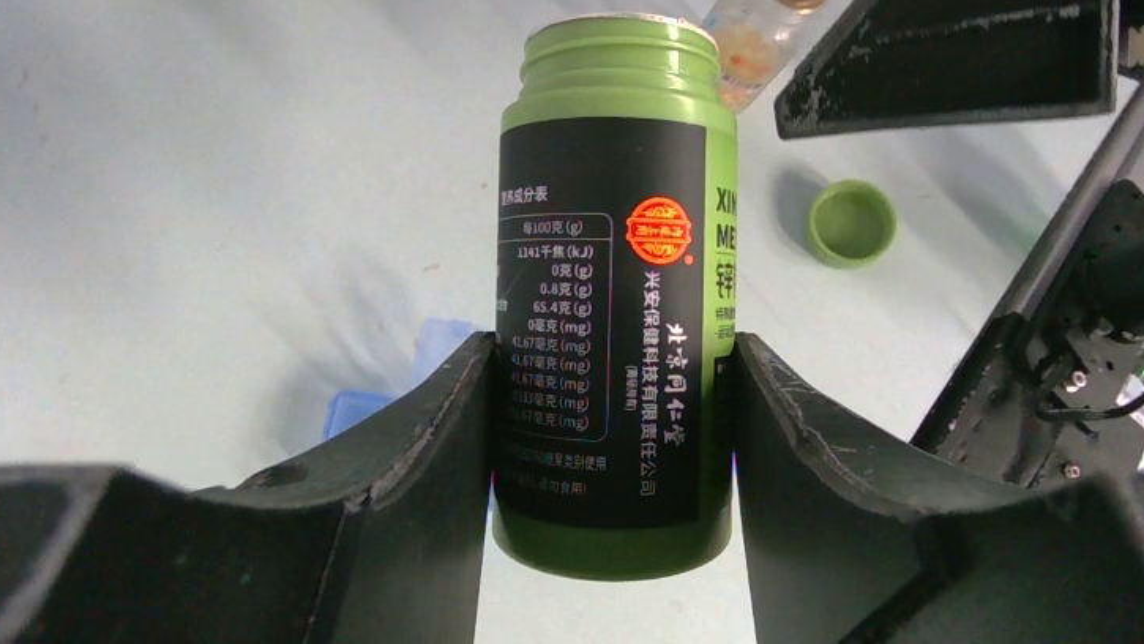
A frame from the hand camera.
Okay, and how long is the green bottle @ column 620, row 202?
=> Around 4.0 inches.
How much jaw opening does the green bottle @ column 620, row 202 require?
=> Around 1.8 inches.
